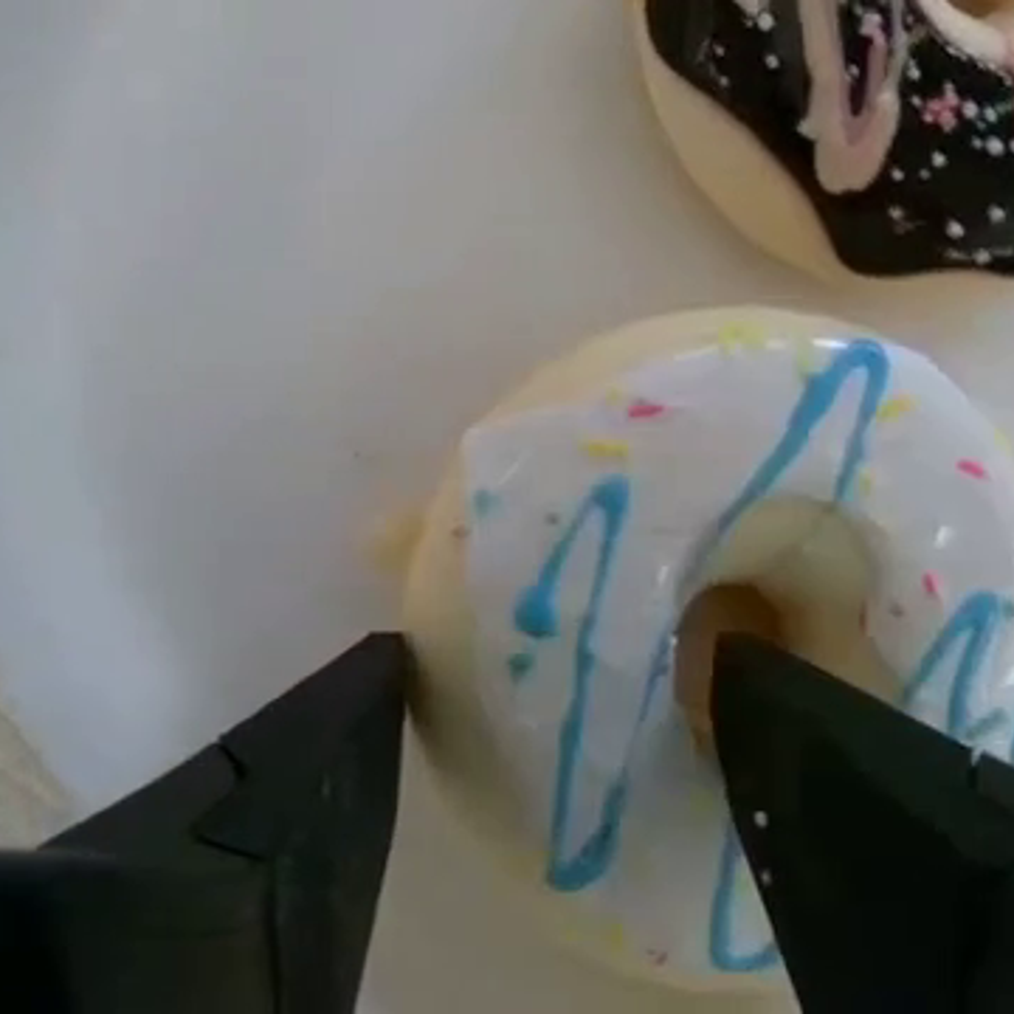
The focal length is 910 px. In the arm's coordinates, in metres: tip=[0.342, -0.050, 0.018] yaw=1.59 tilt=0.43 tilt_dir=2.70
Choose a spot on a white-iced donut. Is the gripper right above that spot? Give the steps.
White-iced donut: at (753, 609)
Going straight down, the gripper lands at: (534, 675)
Gap right in the picture ≈ 0.028 m
Gap up in the picture ≈ 0.007 m
Picture right, in the arm's axes = (cos(yaw), sin(yaw)) = (cos(1.59), sin(1.59)) = (-0.019, 1.000)
Picture up, in the arm's axes = (-sin(yaw), cos(yaw)) = (-1.000, -0.019)
Move = gap right × picture right + gap up × picture up = 0.028 × (-0.019, 1.000) + 0.007 × (-1.000, -0.019) = (-0.008, 0.028) m
Target = tip + move = (0.342, -0.050) + (-0.008, 0.028) = (0.334, -0.022) m
Length of the move = √((-0.008)² + 0.028²) = 0.029 m
Lined up (within 0.02 m)? 0.029 ≥ 0.02, so no
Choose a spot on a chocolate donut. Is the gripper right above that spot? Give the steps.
Chocolate donut: at (953, 114)
Going straight down, the gripper lands at: (534, 675)
Gap right in the picture ≈ 0.045 m
Gap up in the picture ≈ 0.064 m
Picture right, in the arm's axes = (cos(yaw), sin(yaw)) = (cos(1.59), sin(1.59)) = (-0.019, 1.000)
Picture up, in the arm's axes = (-sin(yaw), cos(yaw)) = (-1.000, -0.019)
Move = gap right × picture right + gap up × picture up = 0.045 × (-0.019, 1.000) + 0.064 × (-1.000, -0.019) = (-0.065, 0.044) m
Target = tip + move = (0.342, -0.050) + (-0.065, 0.044) = (0.277, -0.006) m
Length of the move = √((-0.065)² + 0.044²) = 0.078 m
Lined up (within 0.02 m)? 0.078 ≥ 0.02, so no
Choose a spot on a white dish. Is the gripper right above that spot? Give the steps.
White dish: at (164, 423)
Going straight down, the gripper lands at: (534, 675)
Gap right in the picture ≈ -0.043 m
Gap up in the picture ≈ 0.030 m
Picture right, in the arm's axes = (cos(yaw), sin(yaw)) = (cos(1.59), sin(1.59)) = (-0.019, 1.000)
Picture up, in the arm's axes = (-sin(yaw), cos(yaw)) = (-1.000, -0.019)
Move = gap right × picture right + gap up × picture up = -0.043 × (-0.019, 1.000) + 0.030 × (-1.000, -0.019) = (-0.029, -0.044) m
Target = tip + move = (0.342, -0.050) + (-0.029, -0.044) = (0.313, -0.094) m
Length of the move = √((-0.029)² + (-0.044)²) = 0.053 m
Lined up (within 0.02 m)? 0.053 ≥ 0.02, so no
